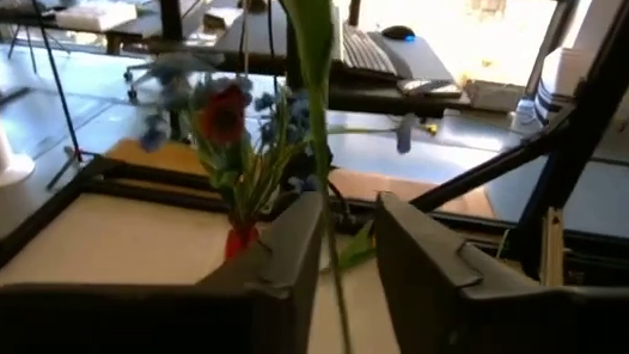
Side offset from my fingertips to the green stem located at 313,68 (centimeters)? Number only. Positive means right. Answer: -1.0
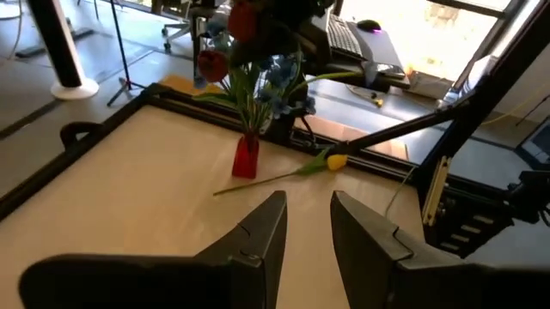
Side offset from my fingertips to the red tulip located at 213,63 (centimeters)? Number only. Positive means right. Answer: -9.0
